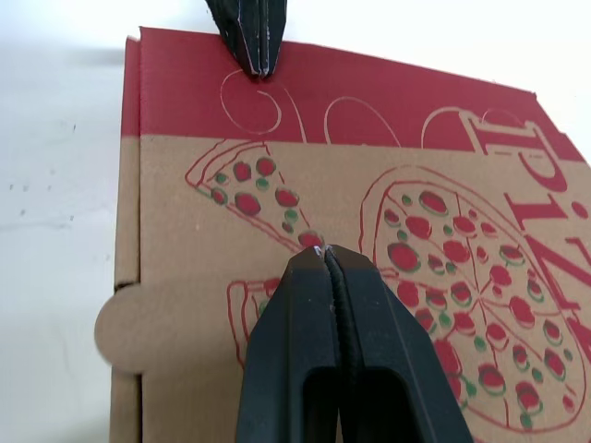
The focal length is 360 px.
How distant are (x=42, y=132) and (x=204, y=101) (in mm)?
110

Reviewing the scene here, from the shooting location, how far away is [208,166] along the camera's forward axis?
0.357 ft

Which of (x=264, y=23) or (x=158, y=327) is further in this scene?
(x=264, y=23)

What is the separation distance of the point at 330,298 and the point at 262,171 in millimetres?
55

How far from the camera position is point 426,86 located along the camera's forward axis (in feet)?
0.564

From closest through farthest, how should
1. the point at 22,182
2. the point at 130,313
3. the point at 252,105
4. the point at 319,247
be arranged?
the point at 130,313, the point at 319,247, the point at 252,105, the point at 22,182

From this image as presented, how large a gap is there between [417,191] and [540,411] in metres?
0.077

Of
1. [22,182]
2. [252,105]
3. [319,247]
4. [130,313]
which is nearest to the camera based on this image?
[130,313]

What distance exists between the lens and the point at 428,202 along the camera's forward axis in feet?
0.430

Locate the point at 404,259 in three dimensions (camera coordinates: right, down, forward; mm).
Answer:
(35, 12, 116)

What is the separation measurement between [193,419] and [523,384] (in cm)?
9.5

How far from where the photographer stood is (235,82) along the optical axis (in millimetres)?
129

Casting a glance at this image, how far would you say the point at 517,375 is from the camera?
0.108 meters

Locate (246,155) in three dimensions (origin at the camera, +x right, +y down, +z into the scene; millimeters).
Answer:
(-16, -21, 115)

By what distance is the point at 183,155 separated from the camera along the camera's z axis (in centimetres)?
10.9

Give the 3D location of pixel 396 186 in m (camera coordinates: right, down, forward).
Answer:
(0.036, -0.013, 0.130)

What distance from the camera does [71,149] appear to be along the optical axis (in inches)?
6.89

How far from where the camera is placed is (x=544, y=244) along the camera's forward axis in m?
0.141

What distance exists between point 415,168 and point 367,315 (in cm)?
8.7

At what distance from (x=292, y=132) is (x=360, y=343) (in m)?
0.085

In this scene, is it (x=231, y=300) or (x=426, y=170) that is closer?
(x=231, y=300)

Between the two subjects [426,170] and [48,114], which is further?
[48,114]

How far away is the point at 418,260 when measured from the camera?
11.8 centimetres
